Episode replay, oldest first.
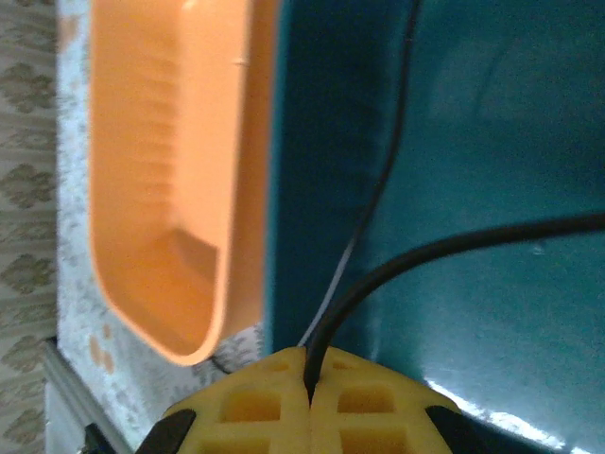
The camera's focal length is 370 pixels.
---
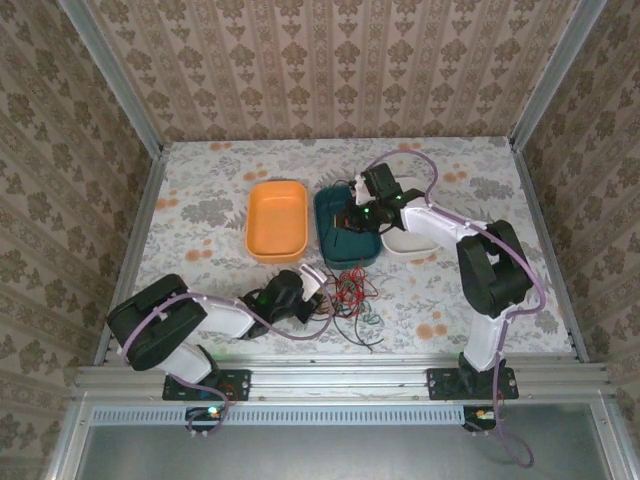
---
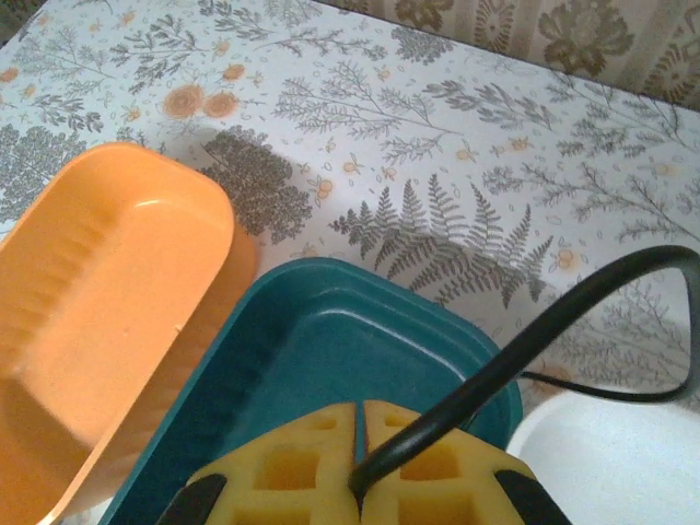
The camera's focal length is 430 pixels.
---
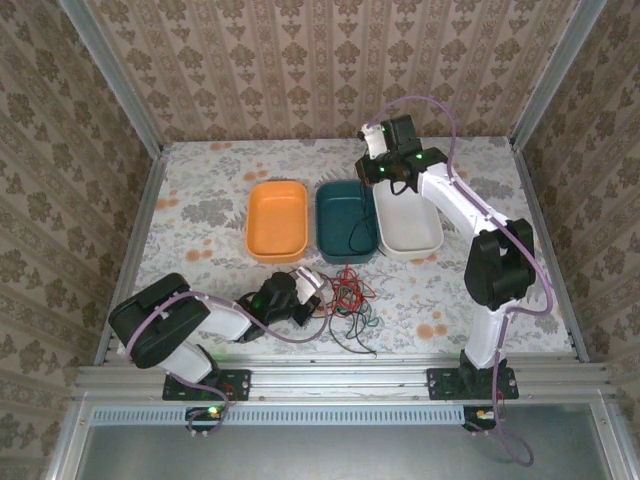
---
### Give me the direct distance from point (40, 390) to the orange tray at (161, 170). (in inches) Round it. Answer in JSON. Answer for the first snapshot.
{"value_in": 23}

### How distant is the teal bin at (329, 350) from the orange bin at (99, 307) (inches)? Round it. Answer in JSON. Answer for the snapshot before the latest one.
{"value_in": 8}

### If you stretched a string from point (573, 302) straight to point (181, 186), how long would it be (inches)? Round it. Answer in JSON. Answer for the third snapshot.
{"value_in": 12}

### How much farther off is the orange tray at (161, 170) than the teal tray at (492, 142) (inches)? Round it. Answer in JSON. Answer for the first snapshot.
{"value_in": 6}

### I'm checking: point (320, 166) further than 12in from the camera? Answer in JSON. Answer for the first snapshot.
{"value": false}

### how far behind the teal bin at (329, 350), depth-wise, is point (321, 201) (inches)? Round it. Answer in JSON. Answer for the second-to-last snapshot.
{"value_in": 2}

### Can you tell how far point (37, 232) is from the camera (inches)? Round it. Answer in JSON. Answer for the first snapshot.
{"value_in": 23}

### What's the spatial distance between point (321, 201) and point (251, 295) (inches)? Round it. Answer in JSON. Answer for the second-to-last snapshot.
{"value_in": 5}

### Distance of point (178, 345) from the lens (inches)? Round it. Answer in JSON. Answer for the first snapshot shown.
{"value_in": 8}

